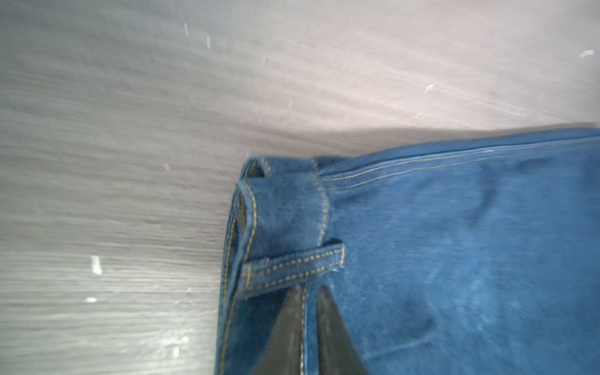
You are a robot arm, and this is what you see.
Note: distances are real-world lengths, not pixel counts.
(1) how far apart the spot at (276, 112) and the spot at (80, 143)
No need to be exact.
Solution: 12 cm.
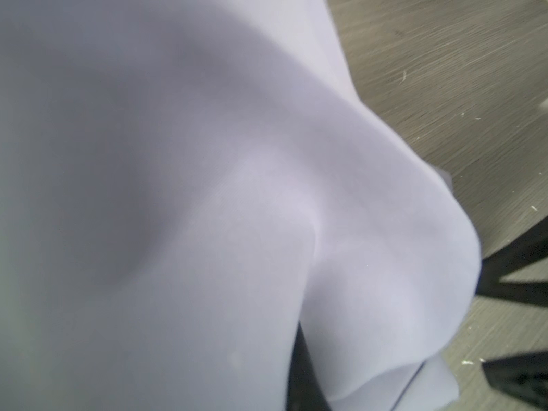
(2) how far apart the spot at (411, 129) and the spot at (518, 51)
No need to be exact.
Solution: 23 cm.
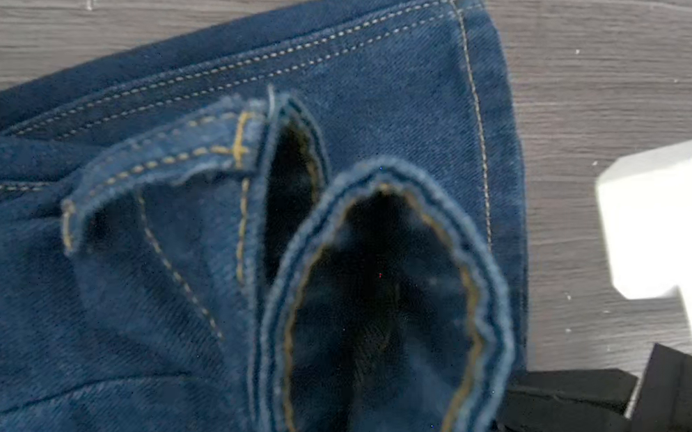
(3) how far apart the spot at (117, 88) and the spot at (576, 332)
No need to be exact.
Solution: 22 cm.
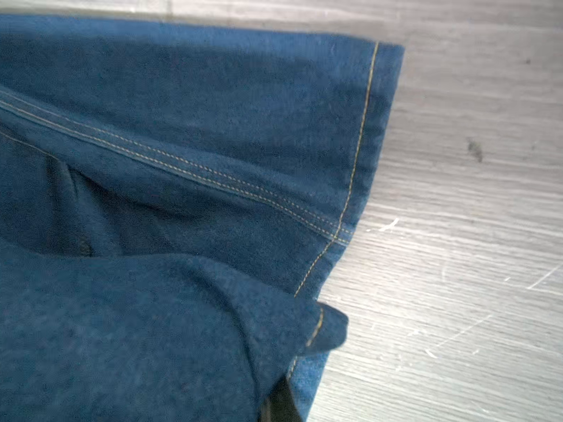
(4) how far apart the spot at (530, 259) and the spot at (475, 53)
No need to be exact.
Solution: 11 cm.
